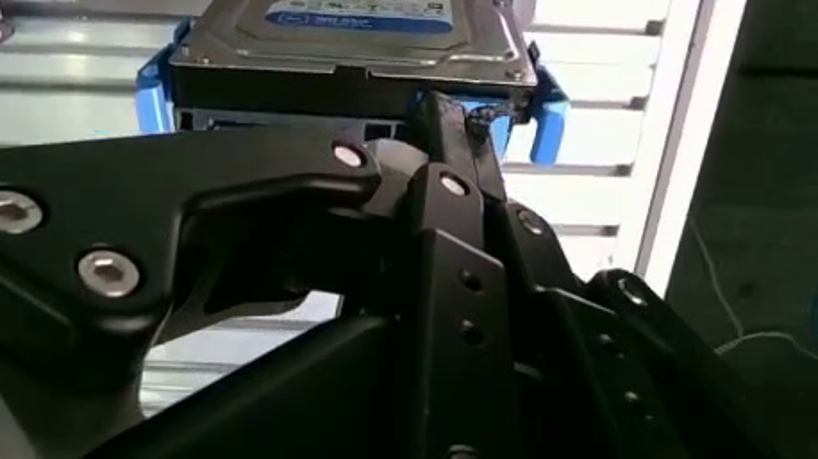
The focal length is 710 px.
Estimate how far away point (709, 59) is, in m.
0.35
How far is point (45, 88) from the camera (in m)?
0.37
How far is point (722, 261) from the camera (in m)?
1.42
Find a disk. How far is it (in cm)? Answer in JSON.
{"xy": [356, 9], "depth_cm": 22.9}
